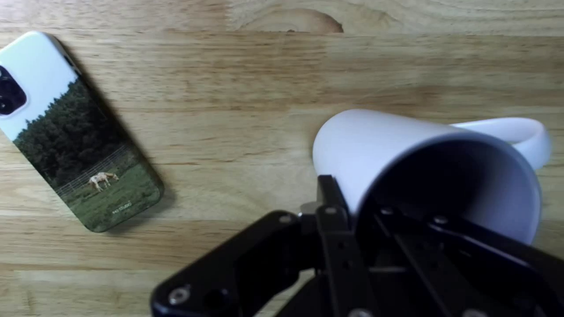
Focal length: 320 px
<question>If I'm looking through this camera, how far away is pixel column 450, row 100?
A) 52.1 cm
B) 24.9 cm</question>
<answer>B)</answer>
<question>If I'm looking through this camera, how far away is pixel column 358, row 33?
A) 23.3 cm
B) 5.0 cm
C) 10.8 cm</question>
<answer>A)</answer>
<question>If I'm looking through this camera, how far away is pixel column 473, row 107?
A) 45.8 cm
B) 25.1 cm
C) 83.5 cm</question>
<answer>B)</answer>
